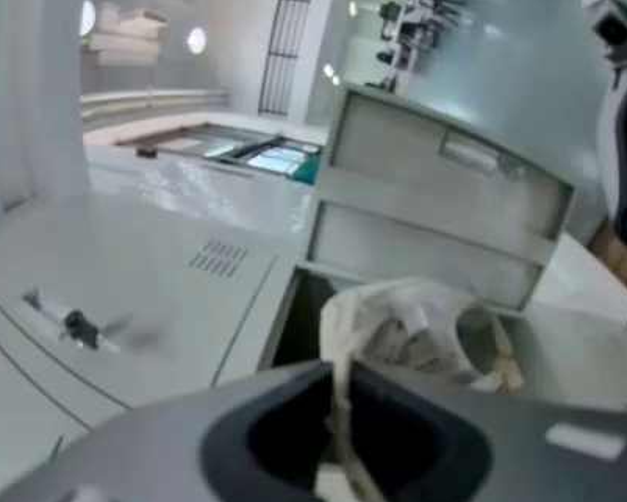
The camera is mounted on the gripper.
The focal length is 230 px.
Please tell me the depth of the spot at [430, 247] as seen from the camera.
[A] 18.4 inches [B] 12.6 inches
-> [B]
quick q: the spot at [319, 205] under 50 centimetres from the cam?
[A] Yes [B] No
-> [A]
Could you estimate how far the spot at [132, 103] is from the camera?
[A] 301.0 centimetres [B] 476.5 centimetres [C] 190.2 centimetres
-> [A]
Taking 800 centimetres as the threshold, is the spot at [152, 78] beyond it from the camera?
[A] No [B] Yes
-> [A]
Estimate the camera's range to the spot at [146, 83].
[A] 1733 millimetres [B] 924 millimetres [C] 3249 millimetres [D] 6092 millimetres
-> [C]
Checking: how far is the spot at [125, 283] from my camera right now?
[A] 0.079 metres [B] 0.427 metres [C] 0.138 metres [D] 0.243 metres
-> [D]
